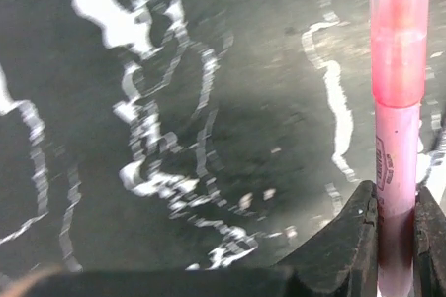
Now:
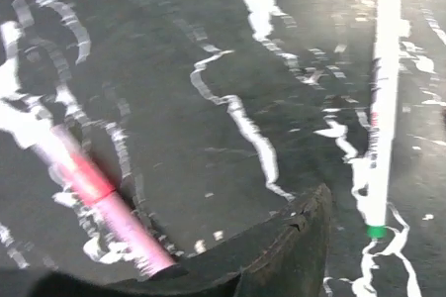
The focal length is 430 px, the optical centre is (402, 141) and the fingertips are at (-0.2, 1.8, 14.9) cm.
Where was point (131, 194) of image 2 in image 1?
[199, 127]
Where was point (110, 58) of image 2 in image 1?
out of view
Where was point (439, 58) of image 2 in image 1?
out of view
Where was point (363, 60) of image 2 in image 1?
out of view
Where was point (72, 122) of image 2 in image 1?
[171, 37]
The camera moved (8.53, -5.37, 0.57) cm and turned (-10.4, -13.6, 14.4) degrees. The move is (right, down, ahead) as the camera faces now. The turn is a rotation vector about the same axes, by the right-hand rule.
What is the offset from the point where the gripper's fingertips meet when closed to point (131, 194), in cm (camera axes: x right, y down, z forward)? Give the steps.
Same point in image 1: (199, 127)
Lens distortion: small
Without the rotation = (199, 127) rotated by (10.4, 13.6, -14.4) degrees = (304, 88)
Disparity in x = 304 − 131 = 173 px
Pixels from centre = 304 − 402 = -98 px
Depth = (focal length × move right − pixels from centre × move ahead) ÷ disparity = (430 × 8.53 − (-98) × 0.57) ÷ 173 = (3667.9 − (-55.86)) ÷ 173 = 3723.76 ÷ 173 = 21.5 cm
Right of the camera ≈ -13.7 cm
Down from the camera ≈ 2.7 cm
From the fingertips = (right, down, depth) − fingertips = (-13.7, 2.7, 21.5) − (-0.2, 1.8, 14.9) = (-13.5, 0.9, 6.6) cm
Between the fingers? no
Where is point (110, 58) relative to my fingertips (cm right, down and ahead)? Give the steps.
Same point in image 1: out of view, so can't triangulate
Depth by eye ≈ 19.8 cm
Right of the camera ≈ -13.7 cm
Down from the camera ≈ -3.9 cm
From the fingertips = (right, down, depth) − fingertips = (-13.7, -3.9, 19.8) − (-0.2, 1.8, 14.9) = (-13.5, -5.7, 4.9) cm
Between the fingers? no
